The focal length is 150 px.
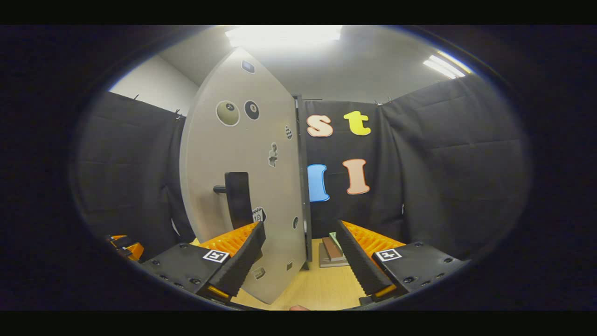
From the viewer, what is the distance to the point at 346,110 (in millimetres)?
1034

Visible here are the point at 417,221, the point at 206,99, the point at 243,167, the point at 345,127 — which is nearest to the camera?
the point at 206,99

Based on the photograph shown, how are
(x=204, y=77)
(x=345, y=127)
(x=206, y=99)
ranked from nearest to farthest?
1. (x=206, y=99)
2. (x=345, y=127)
3. (x=204, y=77)

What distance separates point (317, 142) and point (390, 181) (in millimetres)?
602

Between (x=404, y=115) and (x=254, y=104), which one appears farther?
(x=404, y=115)

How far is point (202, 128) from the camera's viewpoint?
0.142 meters

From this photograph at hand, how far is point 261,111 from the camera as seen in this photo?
264mm

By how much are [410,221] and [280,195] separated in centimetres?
95.8

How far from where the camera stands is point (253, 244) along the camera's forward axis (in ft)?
0.384

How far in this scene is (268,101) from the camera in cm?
28.7

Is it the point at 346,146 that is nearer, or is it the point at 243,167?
the point at 243,167

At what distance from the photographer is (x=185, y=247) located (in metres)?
0.071

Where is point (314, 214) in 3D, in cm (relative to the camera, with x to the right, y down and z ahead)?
(9.8, 32.1, 95.1)

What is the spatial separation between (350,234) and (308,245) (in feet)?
1.331

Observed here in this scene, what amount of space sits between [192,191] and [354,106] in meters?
1.248

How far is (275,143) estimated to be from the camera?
312 millimetres

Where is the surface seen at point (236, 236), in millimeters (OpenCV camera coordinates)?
(-57, 66, 114)

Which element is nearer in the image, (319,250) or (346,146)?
(319,250)

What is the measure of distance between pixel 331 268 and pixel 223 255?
2.223 ft

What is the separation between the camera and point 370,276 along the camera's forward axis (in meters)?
0.061

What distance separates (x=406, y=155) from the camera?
2.688 ft

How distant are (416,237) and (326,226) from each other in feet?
2.169

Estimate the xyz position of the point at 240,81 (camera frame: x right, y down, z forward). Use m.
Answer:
(-0.102, -0.178, 0.200)
